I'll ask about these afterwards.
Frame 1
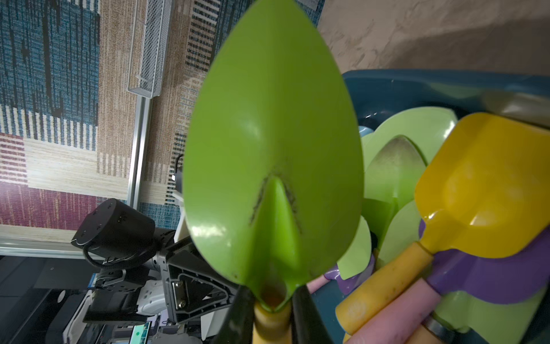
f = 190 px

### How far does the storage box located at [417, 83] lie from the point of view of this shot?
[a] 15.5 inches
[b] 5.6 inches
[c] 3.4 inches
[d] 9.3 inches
[b] 5.6 inches

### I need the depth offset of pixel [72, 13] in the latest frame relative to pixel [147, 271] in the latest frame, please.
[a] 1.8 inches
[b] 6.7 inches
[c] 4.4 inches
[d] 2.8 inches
[b] 6.7 inches

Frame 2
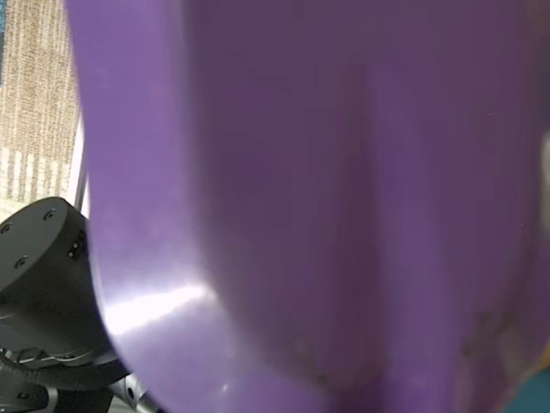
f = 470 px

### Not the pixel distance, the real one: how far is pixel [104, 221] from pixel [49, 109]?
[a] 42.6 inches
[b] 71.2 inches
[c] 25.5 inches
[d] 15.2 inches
[c] 25.5 inches

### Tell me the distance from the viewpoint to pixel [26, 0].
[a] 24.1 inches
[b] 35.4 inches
[a] 24.1 inches

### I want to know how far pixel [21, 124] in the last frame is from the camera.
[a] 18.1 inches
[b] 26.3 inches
[b] 26.3 inches

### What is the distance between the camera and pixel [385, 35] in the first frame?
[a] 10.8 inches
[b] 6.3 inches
[a] 10.8 inches

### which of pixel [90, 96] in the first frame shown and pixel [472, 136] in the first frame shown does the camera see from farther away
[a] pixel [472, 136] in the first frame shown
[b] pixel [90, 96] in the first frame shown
[b] pixel [90, 96] in the first frame shown

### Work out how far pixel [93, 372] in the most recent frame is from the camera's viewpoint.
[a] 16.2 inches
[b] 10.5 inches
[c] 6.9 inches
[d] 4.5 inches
[b] 10.5 inches

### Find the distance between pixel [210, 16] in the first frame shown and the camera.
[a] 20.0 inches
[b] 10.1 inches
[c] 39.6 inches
[a] 20.0 inches

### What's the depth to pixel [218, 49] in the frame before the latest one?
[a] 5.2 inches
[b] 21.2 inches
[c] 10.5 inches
[b] 21.2 inches

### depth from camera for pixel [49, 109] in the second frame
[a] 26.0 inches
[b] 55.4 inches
[a] 26.0 inches

